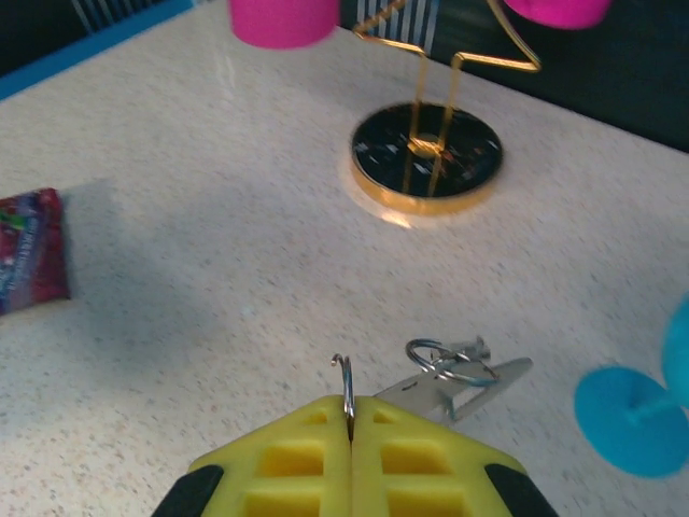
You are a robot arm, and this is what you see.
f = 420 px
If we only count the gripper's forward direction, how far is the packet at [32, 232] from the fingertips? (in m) Around 0.268 m to go.
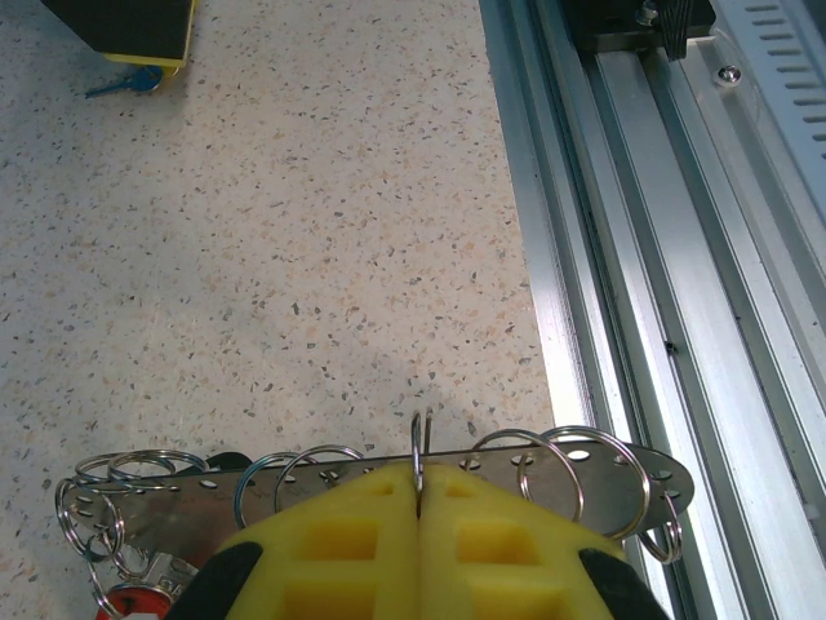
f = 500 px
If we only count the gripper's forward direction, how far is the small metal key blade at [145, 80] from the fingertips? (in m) Around 0.222 m to go.
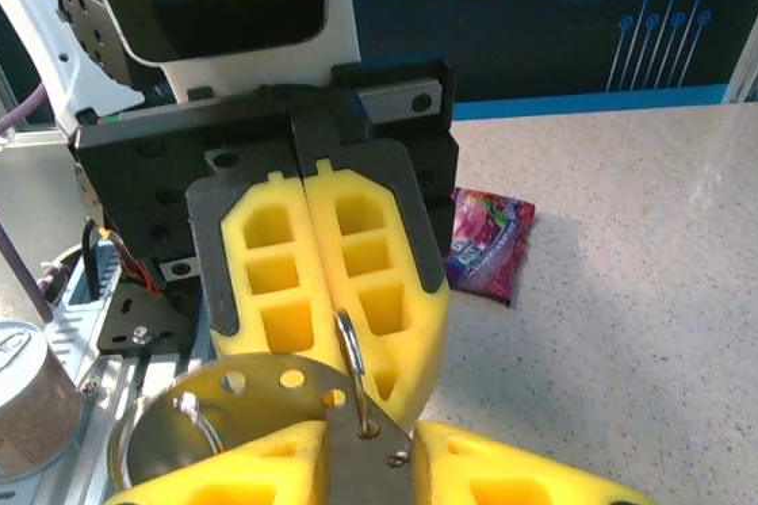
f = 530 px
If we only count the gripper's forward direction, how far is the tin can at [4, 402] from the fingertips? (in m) Around 0.152 m to go.
